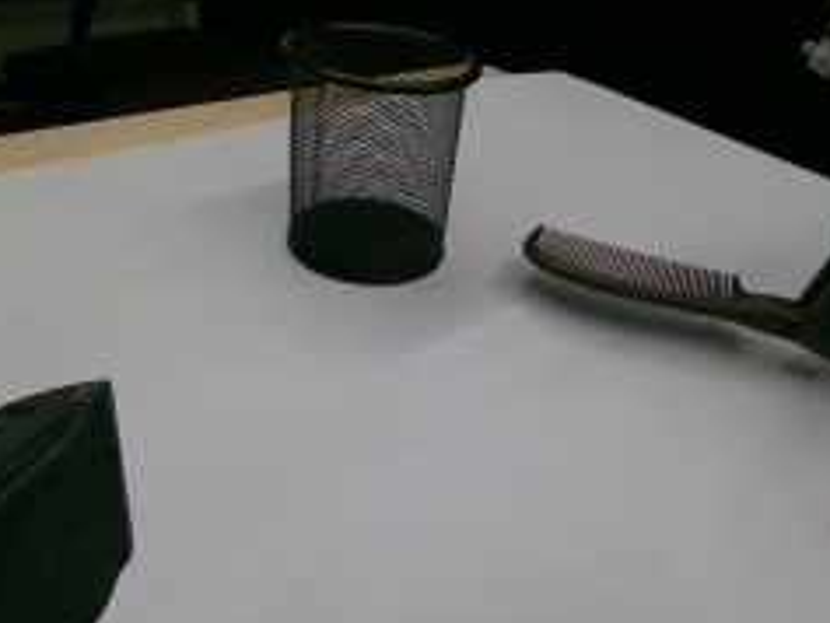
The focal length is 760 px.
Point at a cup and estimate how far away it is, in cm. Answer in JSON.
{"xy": [372, 190], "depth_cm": 34.6}
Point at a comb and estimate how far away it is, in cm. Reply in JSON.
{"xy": [649, 278], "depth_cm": 37.0}
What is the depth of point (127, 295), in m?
0.344
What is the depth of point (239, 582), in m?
0.235
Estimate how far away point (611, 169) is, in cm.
53.8
